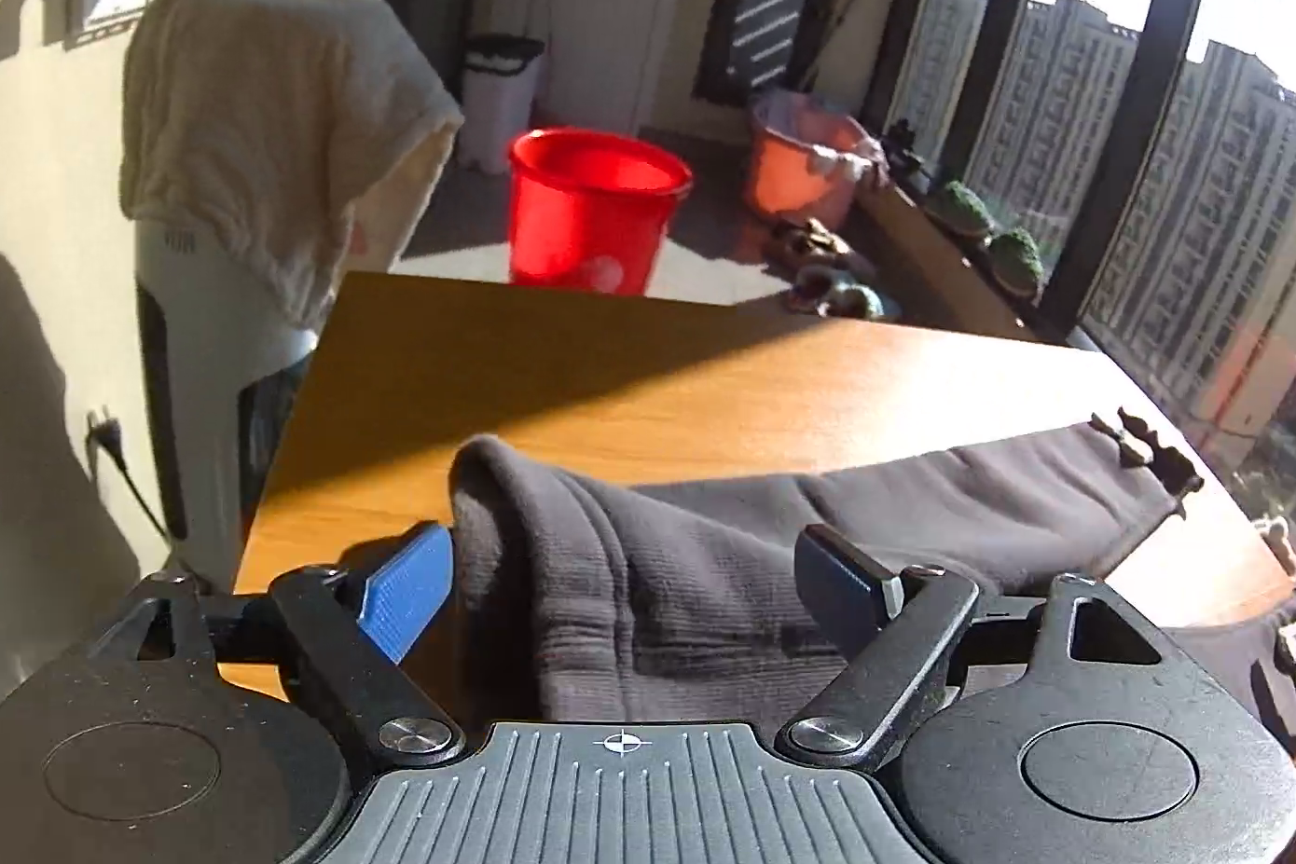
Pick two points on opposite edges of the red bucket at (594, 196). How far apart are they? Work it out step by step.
Physical size ≈ 28.9 cm
Opposite edges: (511, 202), (669, 219)
Size in the image = √((669 − 511)² + (219 − 202)²) = 159 px
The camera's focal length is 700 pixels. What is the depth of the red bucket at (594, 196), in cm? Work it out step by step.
Distance = focal length × physical size / size in the image = 700 × 28.9 / 159 = 127.2 cm
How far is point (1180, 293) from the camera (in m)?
1.048
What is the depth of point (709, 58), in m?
2.387
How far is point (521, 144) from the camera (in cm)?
132.3
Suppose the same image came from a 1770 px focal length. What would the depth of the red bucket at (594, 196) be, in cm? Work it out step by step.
Distance = focal length × physical size / size in the image = 1770 × 28.9 / 159 = 321.7 cm
